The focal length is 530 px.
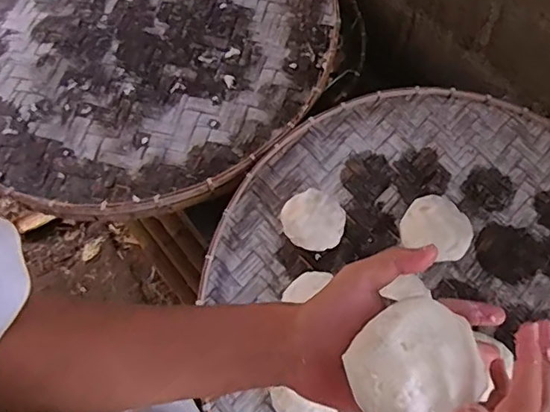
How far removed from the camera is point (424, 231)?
769mm

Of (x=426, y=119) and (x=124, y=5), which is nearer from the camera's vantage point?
(x=426, y=119)

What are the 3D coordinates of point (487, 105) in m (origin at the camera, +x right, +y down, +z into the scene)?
(0.356, -0.168, 0.854)

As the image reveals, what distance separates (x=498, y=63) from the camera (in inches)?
35.01

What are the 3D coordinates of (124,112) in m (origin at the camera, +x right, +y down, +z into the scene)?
(-0.243, -0.153, 0.866)

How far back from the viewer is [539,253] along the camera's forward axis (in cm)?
77.9

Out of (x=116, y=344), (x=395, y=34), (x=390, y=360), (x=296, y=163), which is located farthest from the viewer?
(x=395, y=34)

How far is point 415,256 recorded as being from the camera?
38.1 cm

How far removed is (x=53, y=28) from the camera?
3.052 ft

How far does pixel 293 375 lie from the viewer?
0.392 meters

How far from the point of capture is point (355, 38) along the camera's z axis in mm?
960

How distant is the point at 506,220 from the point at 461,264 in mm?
106

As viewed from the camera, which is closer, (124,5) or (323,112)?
(323,112)

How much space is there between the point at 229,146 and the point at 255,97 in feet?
0.322

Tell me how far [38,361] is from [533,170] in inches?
29.13

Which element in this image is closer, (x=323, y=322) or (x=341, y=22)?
(x=323, y=322)

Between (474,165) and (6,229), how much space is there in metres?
0.678

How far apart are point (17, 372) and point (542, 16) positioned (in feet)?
2.523

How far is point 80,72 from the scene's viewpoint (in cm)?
89.3

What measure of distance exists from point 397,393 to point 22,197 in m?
0.655

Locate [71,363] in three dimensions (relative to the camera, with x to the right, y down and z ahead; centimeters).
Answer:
(-13.7, 10.6, 38.8)

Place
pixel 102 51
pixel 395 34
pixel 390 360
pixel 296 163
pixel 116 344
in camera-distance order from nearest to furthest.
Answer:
pixel 390 360
pixel 116 344
pixel 296 163
pixel 102 51
pixel 395 34

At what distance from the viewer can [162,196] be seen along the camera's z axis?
789 millimetres
